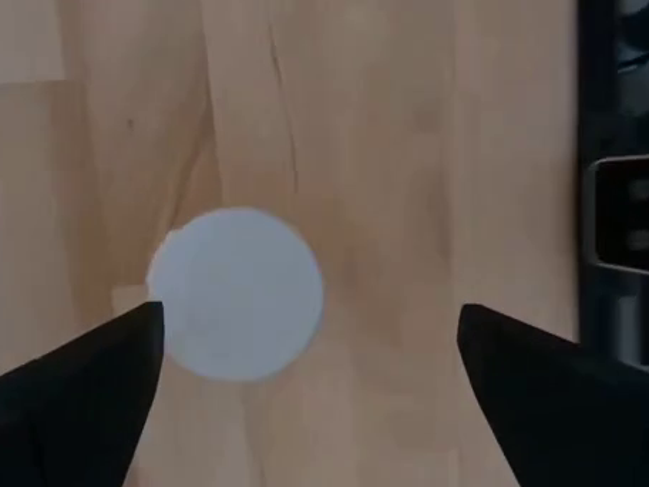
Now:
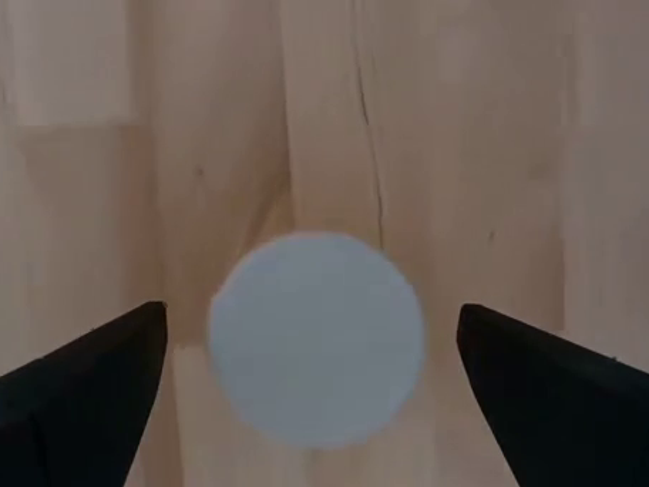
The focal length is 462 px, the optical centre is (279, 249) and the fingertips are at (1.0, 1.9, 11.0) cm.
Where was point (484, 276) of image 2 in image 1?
[378, 218]
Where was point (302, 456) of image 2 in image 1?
[235, 383]
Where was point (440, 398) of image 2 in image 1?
[346, 326]
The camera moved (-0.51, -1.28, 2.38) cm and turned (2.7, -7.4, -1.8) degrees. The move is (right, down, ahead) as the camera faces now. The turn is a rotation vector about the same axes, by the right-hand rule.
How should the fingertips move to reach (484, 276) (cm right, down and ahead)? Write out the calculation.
Match in image 1: (378, 218)
Lens distortion: small
Corrected for the turn = (378, 218) rotated by (-2.7, 7.4, 1.8) degrees = (443, 243)
Shift in x = 443 - 484 = -41 px
Pixels from centre = 443 - 279 = 164 px
Depth = (focal length * move right - pixels from centre * move ahead) / shift = (462 * (-0.51) - 164 * 2.38) / (-41) = (-235.62 - 390.32) / (-41) = -625.94 / (-41) = 15.3 cm
Right of the camera = (x - centre x) * depth / focal length = (484 - 279) * 15.3 / 462 = 6.8 cm
Down from the camera = (y - centre y) * depth / focal length = (276 - 249) * 15.3 / 462 = 0.9 cm
Offset = (right, down, depth) - fingertips = (6.8, 0.9, 15.3) - (1.0, 1.9, 11.0) = (5.8, -1.0, 4.3) cm
If I closed now, would that point be between the fingertips? no
